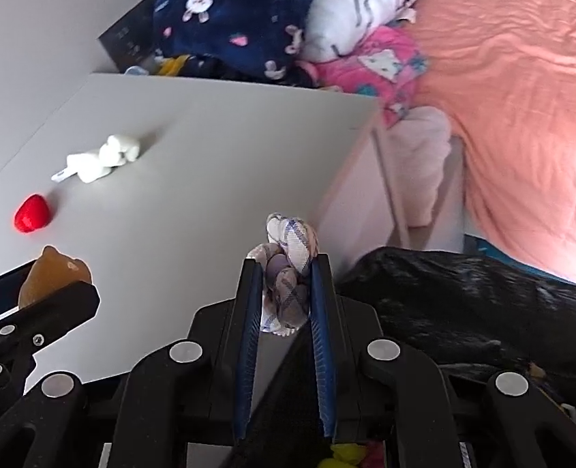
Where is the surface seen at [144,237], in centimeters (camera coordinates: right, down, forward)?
(-11.8, 0.5, 33.4)

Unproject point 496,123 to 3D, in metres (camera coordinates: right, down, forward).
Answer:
(0.360, -0.179, 0.636)

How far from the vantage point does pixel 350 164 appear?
1.036 feet

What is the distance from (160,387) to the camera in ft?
0.231

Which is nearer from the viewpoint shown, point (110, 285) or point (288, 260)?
point (288, 260)

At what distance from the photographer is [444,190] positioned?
0.644 m

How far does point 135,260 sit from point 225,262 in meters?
0.085

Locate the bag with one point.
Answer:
(525,323)

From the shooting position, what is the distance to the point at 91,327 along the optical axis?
300 millimetres

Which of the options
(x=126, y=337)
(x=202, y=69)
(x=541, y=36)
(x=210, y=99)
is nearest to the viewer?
(x=126, y=337)

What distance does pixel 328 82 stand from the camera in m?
0.626

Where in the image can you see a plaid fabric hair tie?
[290, 254]

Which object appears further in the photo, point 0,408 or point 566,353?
point 566,353

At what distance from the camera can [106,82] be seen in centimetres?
54.0

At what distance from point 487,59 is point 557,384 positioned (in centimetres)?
60.5

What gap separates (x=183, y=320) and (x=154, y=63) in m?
0.542

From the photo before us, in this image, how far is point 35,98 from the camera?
52.5 cm

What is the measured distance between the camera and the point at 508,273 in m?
0.298

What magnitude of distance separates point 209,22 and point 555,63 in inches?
25.39
